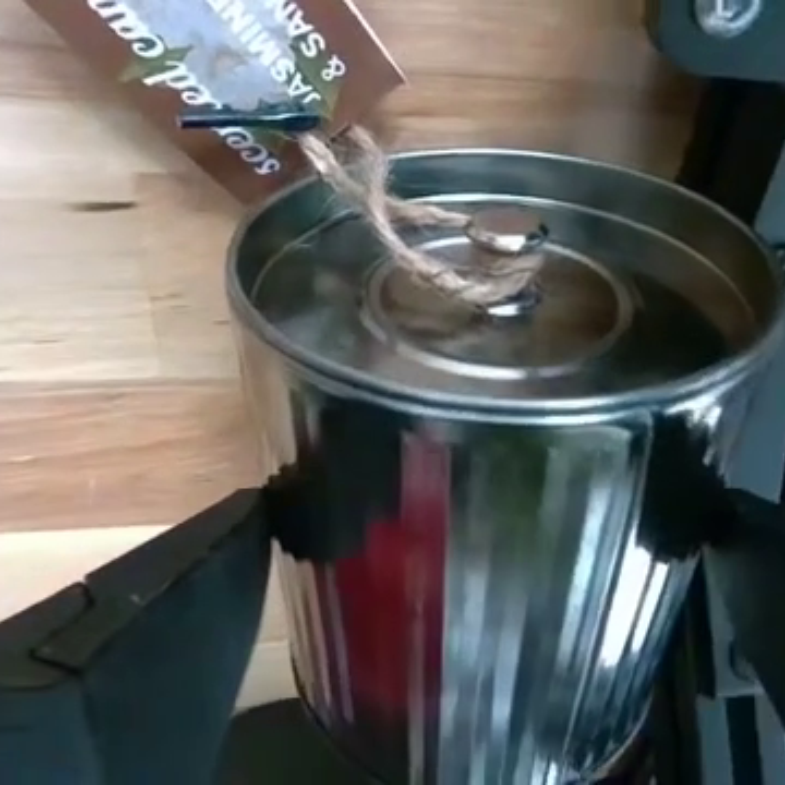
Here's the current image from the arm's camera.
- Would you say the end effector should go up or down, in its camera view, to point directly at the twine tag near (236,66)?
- up
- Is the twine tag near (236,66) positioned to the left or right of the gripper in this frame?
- left
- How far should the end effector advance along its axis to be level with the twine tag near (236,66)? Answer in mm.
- 19 millimetres
